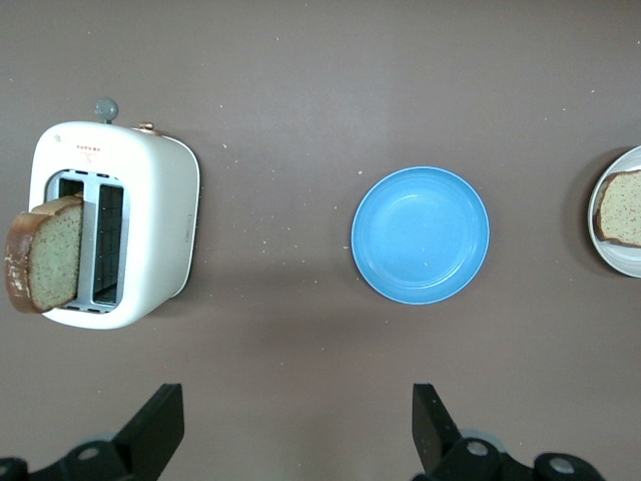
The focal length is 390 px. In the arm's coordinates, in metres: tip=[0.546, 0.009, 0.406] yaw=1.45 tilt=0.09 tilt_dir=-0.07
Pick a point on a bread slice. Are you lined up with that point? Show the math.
Bread slice: at (43, 239)
Going straight down, the gripper lands at: (315, 236)
Gap right in the picture ≈ -0.243 m
Gap up in the picture ≈ 0.038 m
Picture right, in the arm's axes = (cos(yaw), sin(yaw)) = (cos(1.45), sin(1.45)) = (0.121, 0.993)
Picture up, in the arm's axes = (-sin(yaw), cos(yaw)) = (-0.993, 0.121)
Move = gap right × picture right + gap up × picture up = -0.243 × (0.121, 0.993) + 0.038 × (-0.993, 0.121) = (-0.067, -0.237) m
Target = tip + move = (0.546, 0.009) + (-0.067, -0.237) = (0.479, -0.228) m
Length of the move = √((-0.067)² + (-0.237)²) = 0.246 m
Lined up (within 0.02 m)? 0.246 ≥ 0.02, so no
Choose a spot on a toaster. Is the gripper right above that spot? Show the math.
Toaster: at (136, 175)
Going straight down, the gripper lands at: (315, 236)
Gap right in the picture ≈ -0.180 m
Gap up in the picture ≈ 0.093 m
Picture right, in the arm's axes = (cos(yaw), sin(yaw)) = (cos(1.45), sin(1.45)) = (0.121, 0.993)
Picture up, in the arm's axes = (-sin(yaw), cos(yaw)) = (-0.993, 0.121)
Move = gap right × picture right + gap up × picture up = -0.180 × (0.121, 0.993) + 0.093 × (-0.993, 0.121) = (-0.114, -0.167) m
Target = tip + move = (0.546, 0.009) + (-0.114, -0.167) = (0.432, -0.158) m
Length of the move = √((-0.114)² + (-0.167)²) = 0.202 m
Lined up (within 0.02 m)? 0.202 ≥ 0.02, so no
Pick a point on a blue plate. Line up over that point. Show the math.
Blue plate: at (422, 224)
Going straight down, the gripper lands at: (315, 236)
Gap right in the picture ≈ 0.156 m
Gap up in the picture ≈ 0.016 m
Picture right, in the arm's axes = (cos(yaw), sin(yaw)) = (cos(1.45), sin(1.45)) = (0.121, 0.993)
Picture up, in the arm's axes = (-sin(yaw), cos(yaw)) = (-0.993, 0.121)
Move = gap right × picture right + gap up × picture up = 0.156 × (0.121, 0.993) + 0.016 × (-0.993, 0.121) = (0.003, 0.157) m
Target = tip + move = (0.546, 0.009) + (0.003, 0.157) = (0.549, 0.166) m
Length of the move = √(0.003² + 0.157²) = 0.157 m
Already lined up (within 0.02 m)? 0.157 ≥ 0.02, so no
